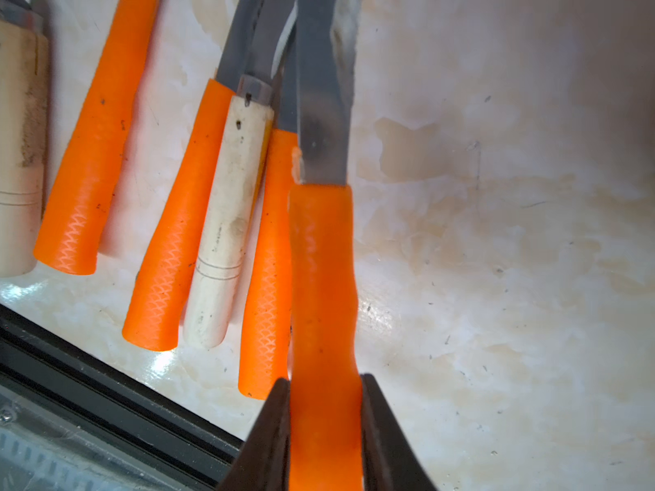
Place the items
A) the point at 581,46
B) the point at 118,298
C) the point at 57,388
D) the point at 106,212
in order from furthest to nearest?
the point at 57,388 > the point at 118,298 > the point at 106,212 > the point at 581,46

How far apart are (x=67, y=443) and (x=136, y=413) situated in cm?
6.8

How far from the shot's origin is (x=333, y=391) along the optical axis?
0.077 metres

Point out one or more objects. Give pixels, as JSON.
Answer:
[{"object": "end orange-handled sickle", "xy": [322, 276]}]

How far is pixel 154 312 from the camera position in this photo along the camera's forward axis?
0.156m

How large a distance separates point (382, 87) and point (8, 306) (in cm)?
28.1

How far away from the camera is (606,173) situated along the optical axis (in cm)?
13.3

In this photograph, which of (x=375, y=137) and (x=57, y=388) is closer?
(x=375, y=137)

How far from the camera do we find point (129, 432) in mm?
213

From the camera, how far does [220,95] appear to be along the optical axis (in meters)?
0.135

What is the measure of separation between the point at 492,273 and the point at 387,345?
0.072 m

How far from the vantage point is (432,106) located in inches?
5.23

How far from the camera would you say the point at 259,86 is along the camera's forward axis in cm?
12.9

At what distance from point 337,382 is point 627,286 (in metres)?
0.172

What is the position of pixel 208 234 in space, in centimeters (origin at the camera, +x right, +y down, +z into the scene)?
(-6.2, -0.6, 14.2)

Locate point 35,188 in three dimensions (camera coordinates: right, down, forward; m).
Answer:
(-0.166, -0.031, 0.155)

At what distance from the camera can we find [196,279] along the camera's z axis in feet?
0.486

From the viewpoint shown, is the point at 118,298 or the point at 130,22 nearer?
the point at 130,22
